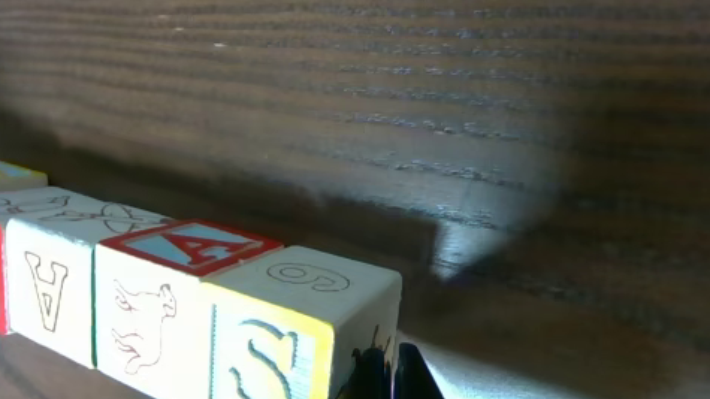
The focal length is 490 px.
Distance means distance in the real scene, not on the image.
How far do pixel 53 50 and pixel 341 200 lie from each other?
102 mm

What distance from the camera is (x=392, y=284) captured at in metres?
0.097

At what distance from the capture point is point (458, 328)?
0.330 ft

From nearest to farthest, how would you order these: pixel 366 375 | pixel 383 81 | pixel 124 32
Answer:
pixel 366 375 → pixel 383 81 → pixel 124 32

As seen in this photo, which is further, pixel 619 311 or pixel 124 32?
pixel 124 32

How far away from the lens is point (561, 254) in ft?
0.292

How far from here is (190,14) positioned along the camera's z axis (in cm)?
12.1

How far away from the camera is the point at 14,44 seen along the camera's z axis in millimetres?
153

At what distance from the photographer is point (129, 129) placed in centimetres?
13.6

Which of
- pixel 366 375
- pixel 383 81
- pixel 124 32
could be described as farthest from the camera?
pixel 124 32

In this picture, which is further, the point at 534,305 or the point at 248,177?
the point at 248,177

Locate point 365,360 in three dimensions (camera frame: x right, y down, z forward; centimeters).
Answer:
(0.2, 2.9, 8.6)

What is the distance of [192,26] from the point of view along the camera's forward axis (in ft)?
0.397

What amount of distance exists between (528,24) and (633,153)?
0.029 m

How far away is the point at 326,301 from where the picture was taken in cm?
8.5

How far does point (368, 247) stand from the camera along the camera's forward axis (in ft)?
0.353

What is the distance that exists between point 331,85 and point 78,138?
0.086 metres

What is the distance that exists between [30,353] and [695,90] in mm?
210

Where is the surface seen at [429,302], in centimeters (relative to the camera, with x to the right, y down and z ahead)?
(1.6, 2.2, 10.3)

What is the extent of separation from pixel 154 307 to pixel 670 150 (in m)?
0.097

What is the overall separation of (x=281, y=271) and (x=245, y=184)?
0.108 ft

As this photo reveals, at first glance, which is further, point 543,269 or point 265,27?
point 265,27

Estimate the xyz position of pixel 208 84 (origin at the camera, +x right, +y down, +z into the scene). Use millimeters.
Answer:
(-36, -28, 121)
